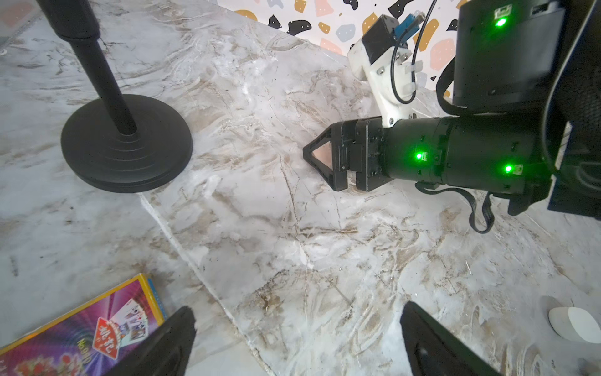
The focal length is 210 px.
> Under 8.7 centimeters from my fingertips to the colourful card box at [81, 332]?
Nope.
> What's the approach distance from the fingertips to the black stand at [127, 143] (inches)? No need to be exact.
6 inches.
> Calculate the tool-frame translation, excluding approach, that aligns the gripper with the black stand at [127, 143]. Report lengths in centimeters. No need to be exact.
Left: 17 centimeters and up: 4 centimeters.
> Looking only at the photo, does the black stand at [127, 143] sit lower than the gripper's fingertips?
Nope.
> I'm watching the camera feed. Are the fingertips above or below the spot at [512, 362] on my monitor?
Above.
